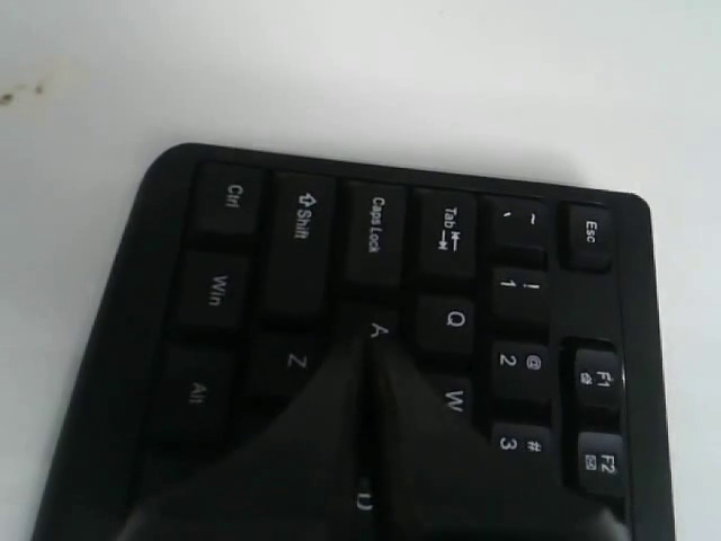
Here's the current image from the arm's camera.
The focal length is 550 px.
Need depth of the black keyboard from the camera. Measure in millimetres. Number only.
140
